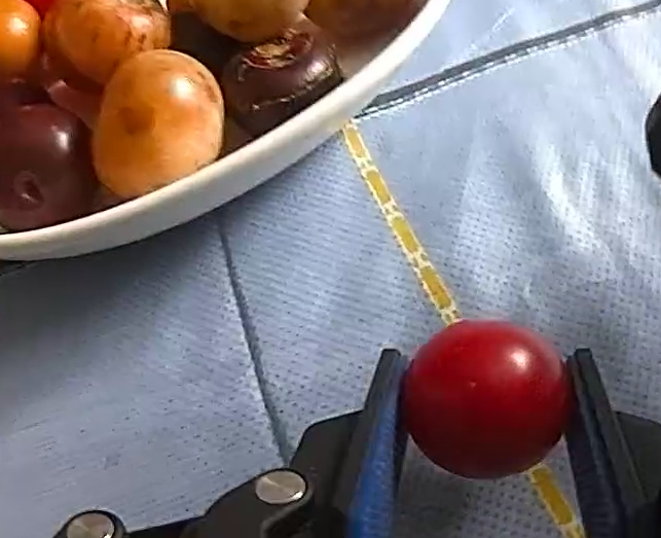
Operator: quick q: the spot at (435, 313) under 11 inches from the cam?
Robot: yep
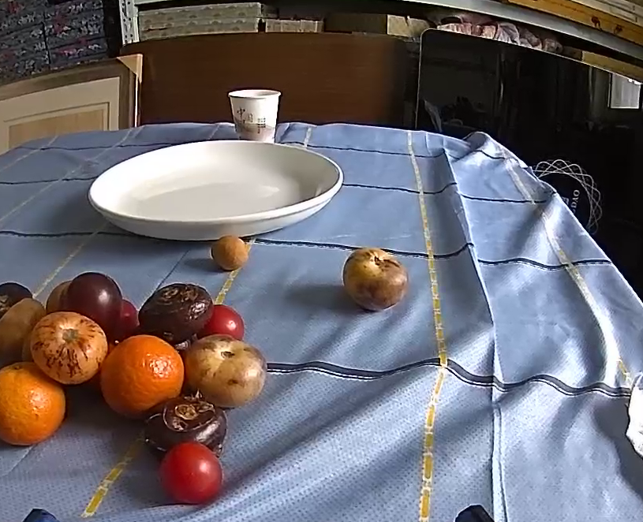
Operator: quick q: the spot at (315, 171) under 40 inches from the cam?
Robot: yep
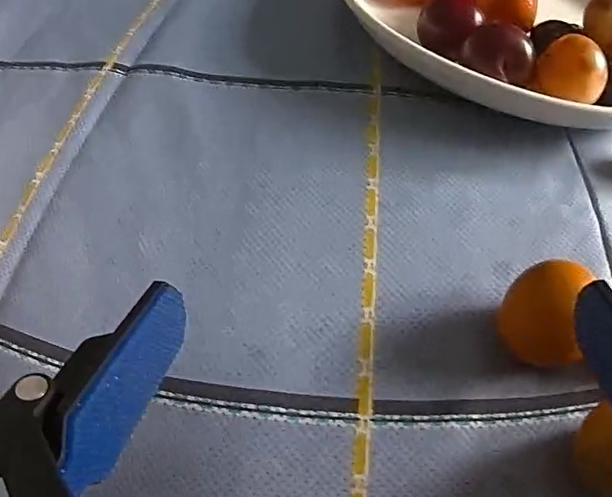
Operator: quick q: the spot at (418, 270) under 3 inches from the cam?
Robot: nope
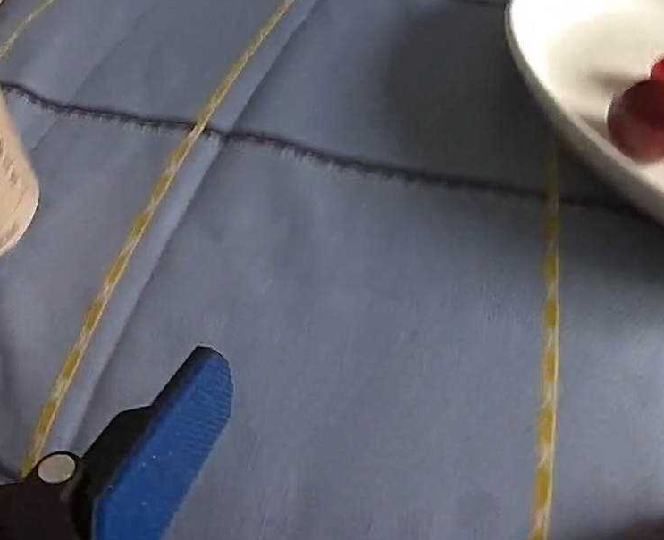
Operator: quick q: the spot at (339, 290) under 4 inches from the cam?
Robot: nope
